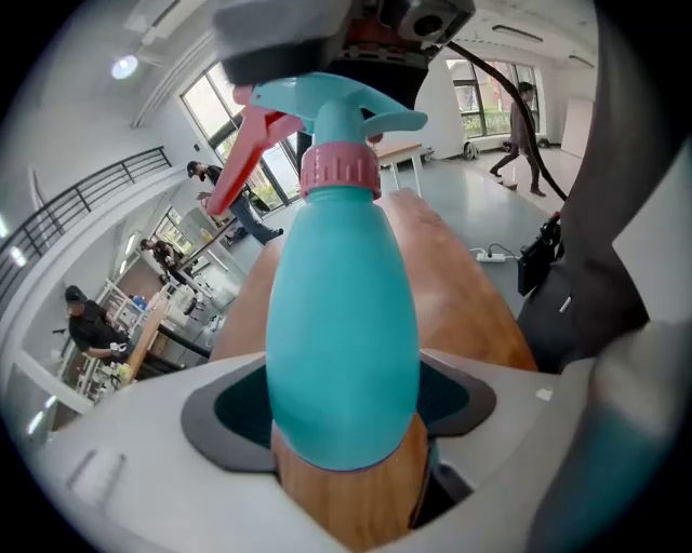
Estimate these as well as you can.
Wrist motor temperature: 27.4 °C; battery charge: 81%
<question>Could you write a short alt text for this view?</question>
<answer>Fisheye view of a teal and pink spray bottle at a gripper, with people in a bright workshop-like room behind it.</answer>
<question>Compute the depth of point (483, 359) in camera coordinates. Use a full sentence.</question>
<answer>The distance from the camera to point (483, 359) is 137 millimeters.</answer>
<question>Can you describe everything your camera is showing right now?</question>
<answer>A teal spray bottle with a pink collar and trigger is right in front of me, above a wooden surface and between the parts of a gripper. Behind it is a bright room with white walls, large windows and a black railing on the left. Several people in dark clothing are in the background, some of them by cluttered tables.</answer>
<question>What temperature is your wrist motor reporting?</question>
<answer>My wrist motor is reporting 27.4 °C.</answer>
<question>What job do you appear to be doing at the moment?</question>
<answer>I seem to be gripping or handling a spray bottle at a wooden table.</answer>
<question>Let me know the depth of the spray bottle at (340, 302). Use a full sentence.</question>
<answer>From the lens, the spray bottle at (340, 302) is about 68 millimeters away.</answer>
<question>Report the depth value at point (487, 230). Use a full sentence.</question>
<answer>In camera coordinates, point (487, 230) has a depth of 1138 millimeters.</answer>
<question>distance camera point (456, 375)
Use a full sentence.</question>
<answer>Point (456, 375) sits 65 millimeters from the camera.</answer>
